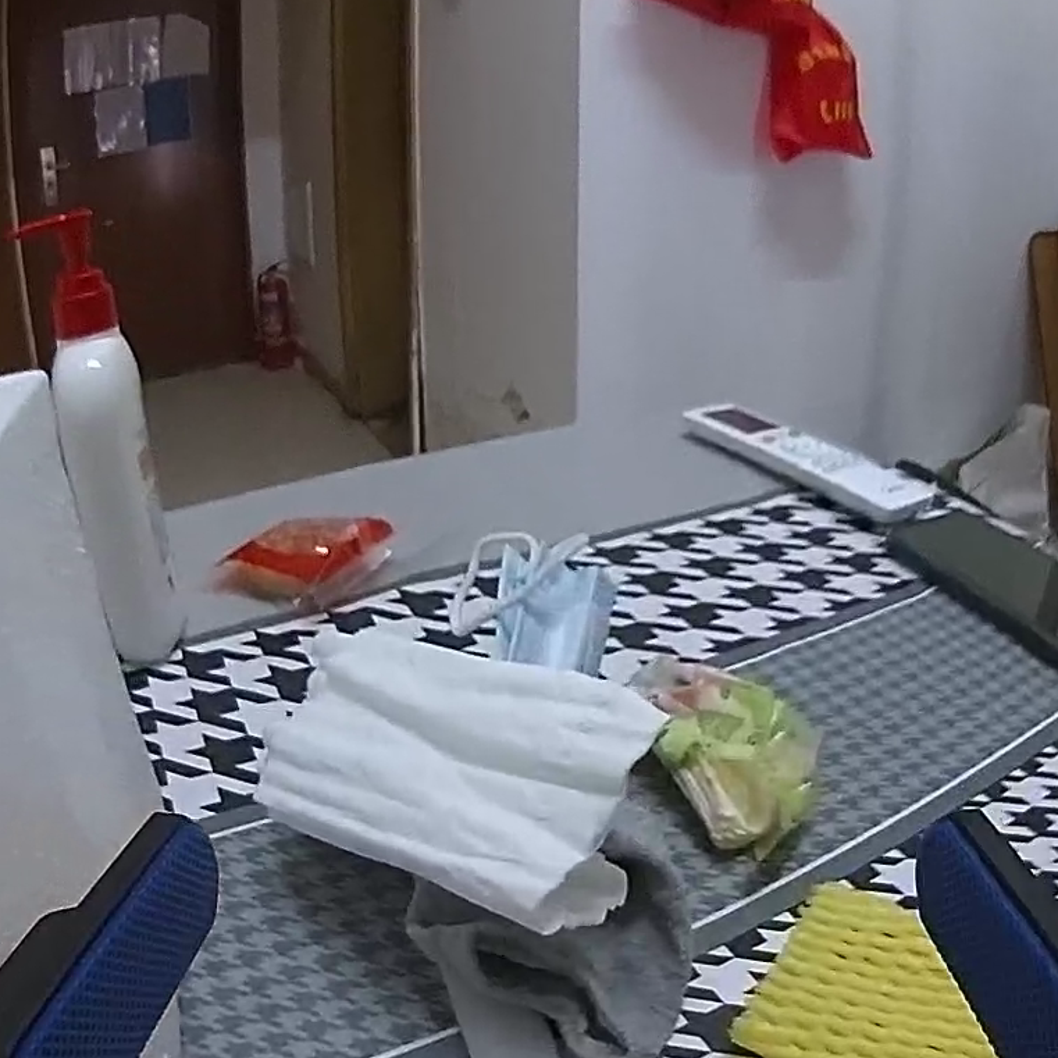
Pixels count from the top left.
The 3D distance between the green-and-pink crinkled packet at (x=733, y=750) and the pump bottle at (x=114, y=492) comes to 10 inches.
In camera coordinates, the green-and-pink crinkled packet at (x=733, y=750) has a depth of 11 inches.
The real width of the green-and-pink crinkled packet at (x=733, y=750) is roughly 2 inches.
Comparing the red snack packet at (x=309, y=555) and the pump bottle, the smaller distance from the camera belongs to the pump bottle.
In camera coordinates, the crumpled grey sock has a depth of 8 inches.
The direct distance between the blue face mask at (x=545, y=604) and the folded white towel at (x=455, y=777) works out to 3 inches.
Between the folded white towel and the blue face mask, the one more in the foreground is the folded white towel.
